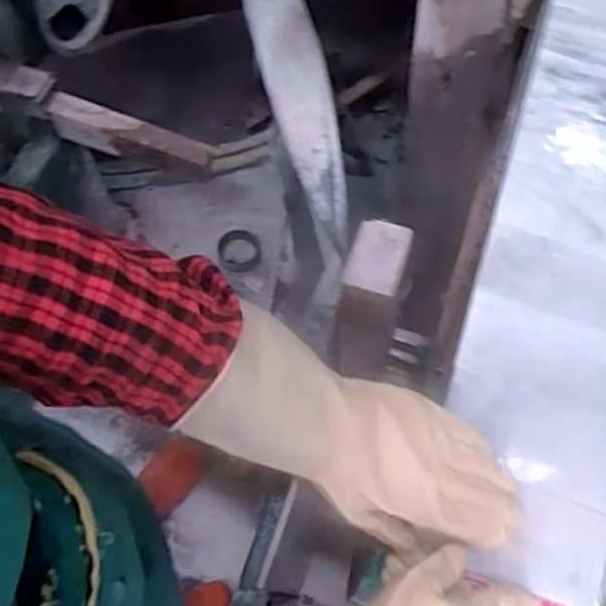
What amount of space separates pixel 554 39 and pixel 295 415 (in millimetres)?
537

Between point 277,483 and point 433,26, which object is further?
point 277,483

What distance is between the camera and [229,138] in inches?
59.68

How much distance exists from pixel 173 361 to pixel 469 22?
2.062ft

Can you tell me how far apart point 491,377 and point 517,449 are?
61 millimetres

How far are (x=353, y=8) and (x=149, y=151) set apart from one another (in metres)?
0.90

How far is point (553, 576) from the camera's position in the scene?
52.9cm

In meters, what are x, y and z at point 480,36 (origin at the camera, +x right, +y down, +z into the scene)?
(0.221, -0.333, 0.816)

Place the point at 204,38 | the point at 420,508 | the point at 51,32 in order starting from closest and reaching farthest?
the point at 420,508
the point at 51,32
the point at 204,38

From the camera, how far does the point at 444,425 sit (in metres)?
0.53

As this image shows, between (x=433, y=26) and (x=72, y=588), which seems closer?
(x=72, y=588)

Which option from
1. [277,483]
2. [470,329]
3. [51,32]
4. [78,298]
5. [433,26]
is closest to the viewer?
[78,298]

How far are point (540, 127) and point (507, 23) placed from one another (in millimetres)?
219

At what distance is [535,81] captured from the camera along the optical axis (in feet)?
2.23

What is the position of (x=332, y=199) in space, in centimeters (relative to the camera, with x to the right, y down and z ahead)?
(3.3, -11.5, 74.3)

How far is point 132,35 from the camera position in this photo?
1.61 m

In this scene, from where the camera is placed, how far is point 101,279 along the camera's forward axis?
13.01 inches

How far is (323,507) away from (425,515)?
2.552 feet

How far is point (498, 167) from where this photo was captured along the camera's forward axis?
2.122ft

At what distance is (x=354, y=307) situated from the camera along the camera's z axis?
0.65 m

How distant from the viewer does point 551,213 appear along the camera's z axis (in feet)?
2.07

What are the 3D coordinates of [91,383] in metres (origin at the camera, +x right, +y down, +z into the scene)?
(-0.106, 0.040, 0.352)

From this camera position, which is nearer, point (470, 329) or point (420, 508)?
point (420, 508)
